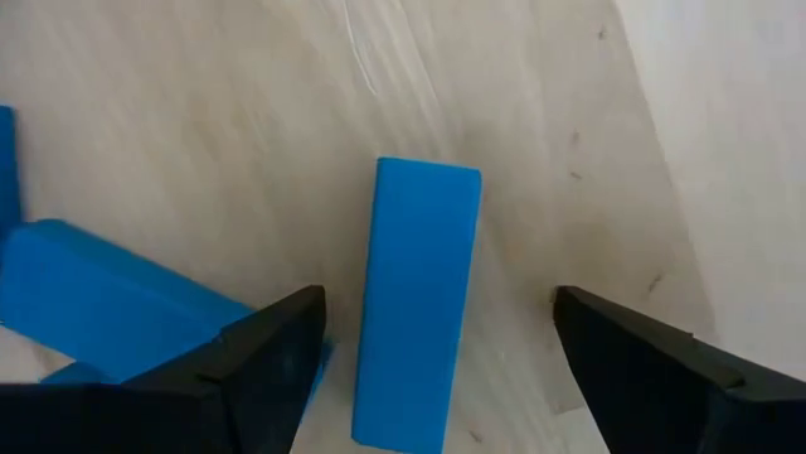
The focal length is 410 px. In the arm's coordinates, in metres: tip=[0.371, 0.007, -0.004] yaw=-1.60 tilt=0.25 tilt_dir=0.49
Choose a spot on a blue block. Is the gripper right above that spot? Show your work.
Blue block: pixel (426, 193)
Where the gripper would land: (444, 299)
Error right in the picture ≈ -0.004 m
Error up in the picture ≈ 0.029 m
Picture right, in the arm's axes = (cos(yaw), sin(yaw)) = (cos(-1.60), sin(-1.60)) = (-0.029, -1.000)
Picture up, in the arm's axes = (-sin(yaw), cos(yaw)) = (1.000, -0.029)
Move = error right × picture right + error up × picture up = -0.004 × (-0.029, -1.000) + 0.029 × (1.000, -0.029) = (0.029, 0.003) m
Target = tip + move = (0.371, 0.007) + (0.029, 0.003) = (0.400, 0.010) m
Distance to move = √(0.029² + 0.003²) = 0.029 m
Lined up (within 0.02 m)? 0.029 ≥ 0.02, so no
